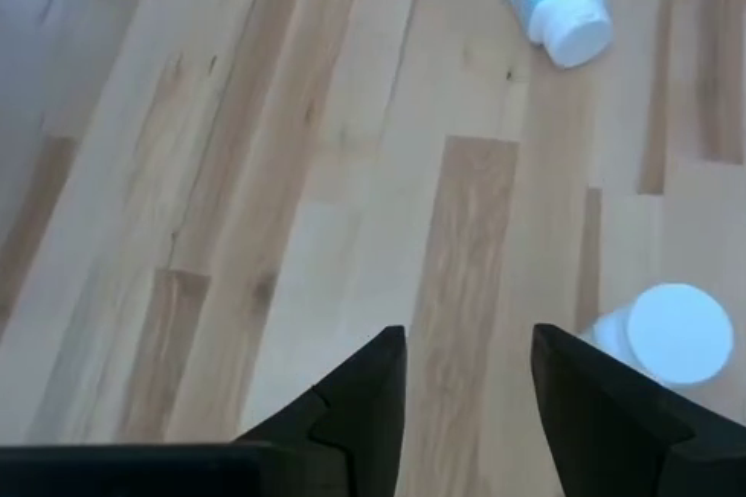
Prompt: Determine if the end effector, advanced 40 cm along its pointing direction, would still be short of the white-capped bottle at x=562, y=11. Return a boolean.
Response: False

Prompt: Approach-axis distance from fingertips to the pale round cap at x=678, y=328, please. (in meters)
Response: Looking down the gripper's axis, the fingertips are behind the pale round cap at x=678, y=328 by 0.074 m.

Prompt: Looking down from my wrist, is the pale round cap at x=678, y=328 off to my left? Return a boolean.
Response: False

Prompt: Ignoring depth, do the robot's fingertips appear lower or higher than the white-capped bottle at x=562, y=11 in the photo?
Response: The robot's fingertips are lower in the photo.

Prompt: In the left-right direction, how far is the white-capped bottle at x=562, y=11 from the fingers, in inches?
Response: In the left-right direction, the white-capped bottle at x=562, y=11 is displaced from the claw by 2.8 in to the right.

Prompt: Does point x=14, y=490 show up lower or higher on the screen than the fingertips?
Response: In the photo, point x=14, y=490 appears lower than the fingertips.

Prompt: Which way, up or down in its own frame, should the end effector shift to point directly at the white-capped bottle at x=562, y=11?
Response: For pointing at the white-capped bottle at x=562, y=11, the required vertical shift in the gripper's frame is up.

